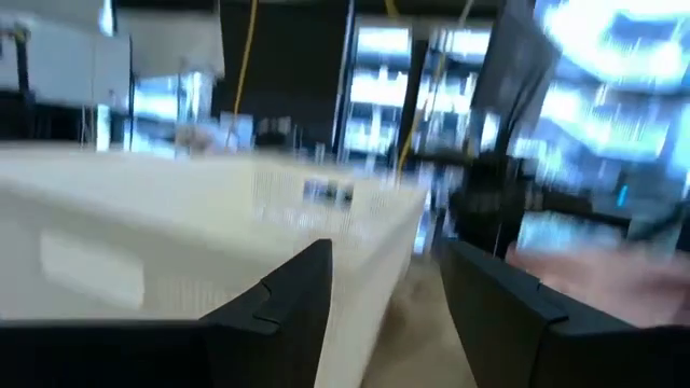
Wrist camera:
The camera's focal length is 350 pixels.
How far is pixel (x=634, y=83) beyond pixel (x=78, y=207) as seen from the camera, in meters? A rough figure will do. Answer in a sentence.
Measured from the camera, pixel (x=634, y=83) sits behind pixel (x=78, y=207) by 2.6 meters.

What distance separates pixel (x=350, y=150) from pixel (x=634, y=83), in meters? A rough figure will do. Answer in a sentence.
Taking depth into account, pixel (x=350, y=150) and pixel (x=634, y=83) are 2.4 meters apart.

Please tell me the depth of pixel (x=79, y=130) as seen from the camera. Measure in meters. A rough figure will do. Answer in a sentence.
From the lens, pixel (x=79, y=130) is about 3.7 meters away.

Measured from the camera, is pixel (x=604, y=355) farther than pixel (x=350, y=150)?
no

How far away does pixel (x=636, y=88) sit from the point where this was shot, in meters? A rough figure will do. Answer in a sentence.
The distance between the lens and pixel (x=636, y=88) is 2.8 meters.

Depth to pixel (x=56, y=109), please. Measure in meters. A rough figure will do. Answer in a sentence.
The distance from the camera to pixel (x=56, y=109) is 3.5 meters.

